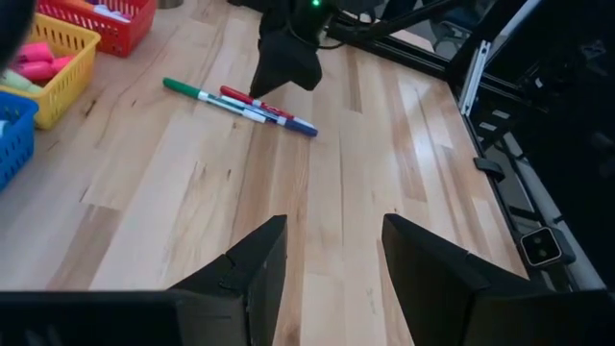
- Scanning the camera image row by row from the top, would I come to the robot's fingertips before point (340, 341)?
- yes
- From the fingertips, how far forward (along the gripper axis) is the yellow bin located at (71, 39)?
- 261 mm
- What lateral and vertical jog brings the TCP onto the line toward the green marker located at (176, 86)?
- 180 mm to the left / 29 mm up
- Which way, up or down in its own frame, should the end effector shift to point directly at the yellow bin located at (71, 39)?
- up
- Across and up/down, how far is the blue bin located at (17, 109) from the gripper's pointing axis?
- 254 mm to the left / 20 mm up
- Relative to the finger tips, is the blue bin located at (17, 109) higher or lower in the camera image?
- higher
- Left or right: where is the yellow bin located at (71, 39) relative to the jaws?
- left
